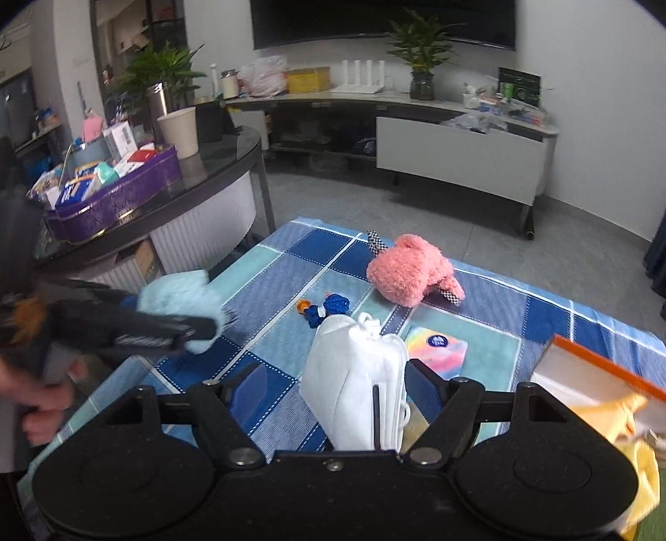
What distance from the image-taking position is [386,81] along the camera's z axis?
1208 millimetres

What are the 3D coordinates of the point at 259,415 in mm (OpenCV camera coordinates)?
(-59, 96, 225)

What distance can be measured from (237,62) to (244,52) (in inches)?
3.67

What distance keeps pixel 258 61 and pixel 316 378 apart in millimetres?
1572

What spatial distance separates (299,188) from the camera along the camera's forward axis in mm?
1413

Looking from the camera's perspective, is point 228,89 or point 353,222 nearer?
point 353,222

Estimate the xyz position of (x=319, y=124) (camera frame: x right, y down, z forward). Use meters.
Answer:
(-0.067, -0.772, 1.287)

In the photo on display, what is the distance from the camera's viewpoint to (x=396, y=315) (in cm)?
29.5

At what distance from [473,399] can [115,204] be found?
488mm

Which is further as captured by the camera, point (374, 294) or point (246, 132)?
point (246, 132)

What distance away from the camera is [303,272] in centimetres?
35.0

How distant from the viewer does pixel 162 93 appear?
526 mm

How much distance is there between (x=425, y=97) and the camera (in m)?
1.024

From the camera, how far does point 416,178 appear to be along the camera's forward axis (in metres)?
1.420

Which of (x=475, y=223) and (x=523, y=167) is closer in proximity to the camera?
(x=523, y=167)

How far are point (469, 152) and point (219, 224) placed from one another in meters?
0.811

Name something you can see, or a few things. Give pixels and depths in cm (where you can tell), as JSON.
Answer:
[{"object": "white pouch", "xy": [358, 383], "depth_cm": 18.8}, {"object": "orange-rimmed box", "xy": [600, 366]}, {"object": "colourful tissue packet", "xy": [437, 350], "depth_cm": 23.1}]

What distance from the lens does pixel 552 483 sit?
0.129 ft
